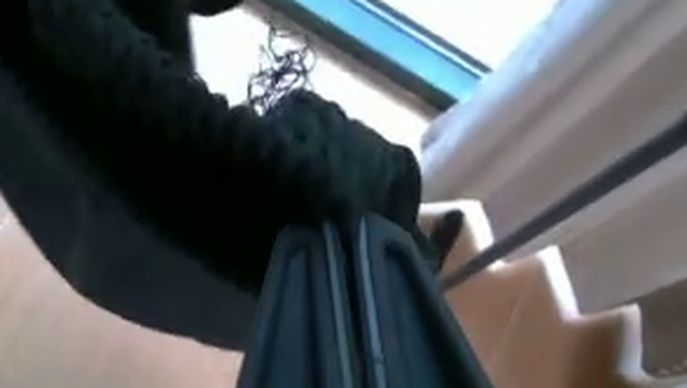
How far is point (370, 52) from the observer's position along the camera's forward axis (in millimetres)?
1349

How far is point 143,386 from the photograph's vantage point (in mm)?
1133

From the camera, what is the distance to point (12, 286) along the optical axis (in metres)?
1.118

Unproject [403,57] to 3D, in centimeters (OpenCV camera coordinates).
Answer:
(10.1, -23.5, 135.3)

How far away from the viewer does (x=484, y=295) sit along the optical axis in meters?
1.316

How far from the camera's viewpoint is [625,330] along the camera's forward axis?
1370 millimetres

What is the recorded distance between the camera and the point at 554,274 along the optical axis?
136.3cm

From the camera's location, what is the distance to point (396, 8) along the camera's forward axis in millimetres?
1386

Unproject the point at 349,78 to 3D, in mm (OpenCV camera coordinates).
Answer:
(8, -203, 1372)

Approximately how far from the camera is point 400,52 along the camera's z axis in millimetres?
1356

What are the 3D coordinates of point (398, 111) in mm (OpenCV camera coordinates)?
(96, -145, 1380)

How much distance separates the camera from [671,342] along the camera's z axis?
1.279 m
